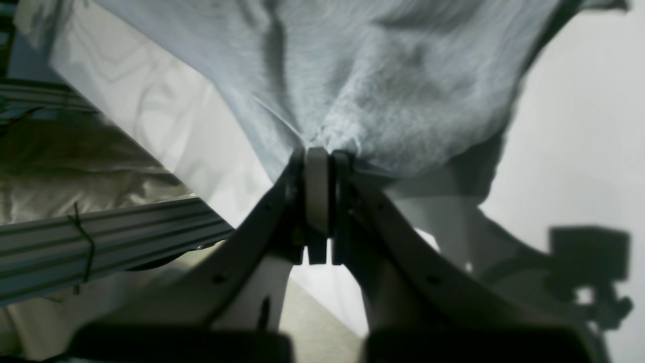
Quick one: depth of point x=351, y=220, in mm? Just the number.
90
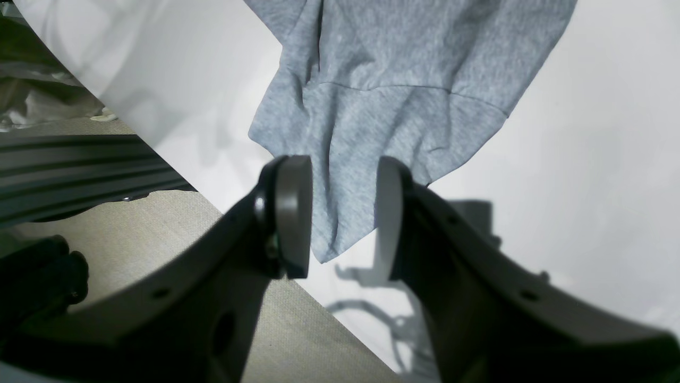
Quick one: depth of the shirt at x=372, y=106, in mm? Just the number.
249
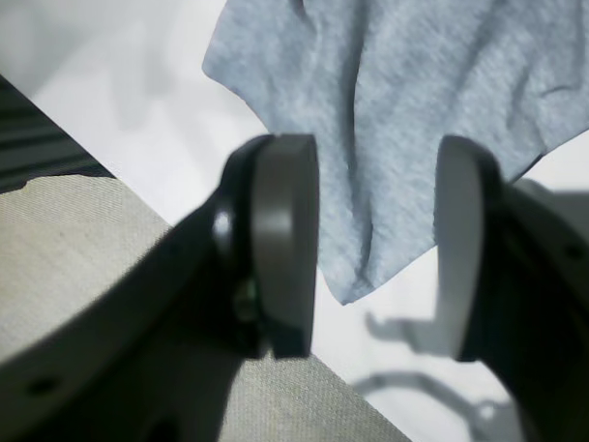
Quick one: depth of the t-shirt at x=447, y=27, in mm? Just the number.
230
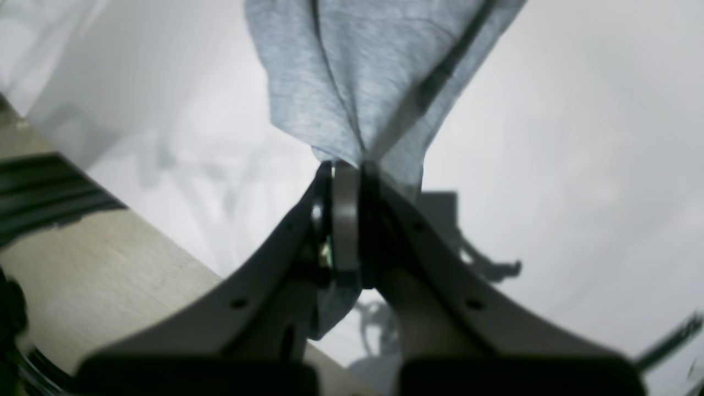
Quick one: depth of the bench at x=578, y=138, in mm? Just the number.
238
